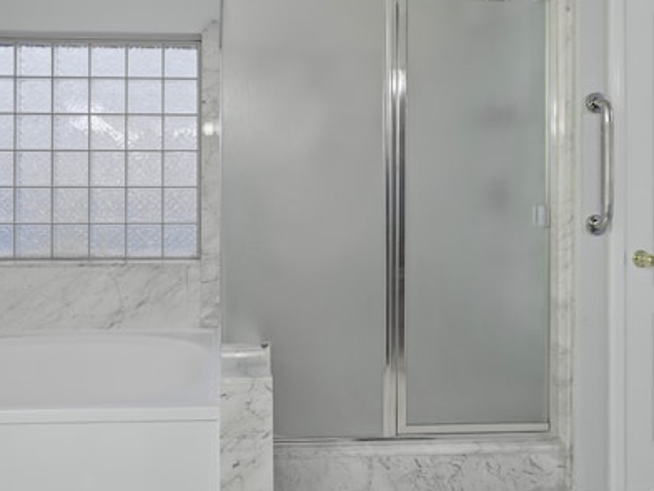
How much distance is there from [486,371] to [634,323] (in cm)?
55

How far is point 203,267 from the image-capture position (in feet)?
10.3

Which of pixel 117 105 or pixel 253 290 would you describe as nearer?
pixel 253 290

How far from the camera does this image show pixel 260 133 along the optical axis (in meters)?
2.20

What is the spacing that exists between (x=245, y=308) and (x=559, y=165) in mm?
1289

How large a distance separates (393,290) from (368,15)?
1014 millimetres

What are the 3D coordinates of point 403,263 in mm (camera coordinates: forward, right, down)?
(2326, 280, 66)

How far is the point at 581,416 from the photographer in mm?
2362

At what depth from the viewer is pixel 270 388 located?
2.00 meters

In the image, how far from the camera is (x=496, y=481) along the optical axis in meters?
2.39

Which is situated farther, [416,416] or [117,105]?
[117,105]

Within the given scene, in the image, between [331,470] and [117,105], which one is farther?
[117,105]

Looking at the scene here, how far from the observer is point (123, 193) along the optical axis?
319cm

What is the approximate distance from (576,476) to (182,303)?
6.19ft

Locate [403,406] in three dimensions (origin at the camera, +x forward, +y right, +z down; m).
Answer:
(2.37, 0.28, 0.60)

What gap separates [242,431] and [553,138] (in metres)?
1.55

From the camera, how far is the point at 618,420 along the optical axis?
7.75 ft

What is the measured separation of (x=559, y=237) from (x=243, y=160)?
1212mm

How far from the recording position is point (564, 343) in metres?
2.39

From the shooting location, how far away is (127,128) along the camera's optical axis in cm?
318

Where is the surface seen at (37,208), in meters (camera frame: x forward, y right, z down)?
(3.14, -1.54, -0.19)
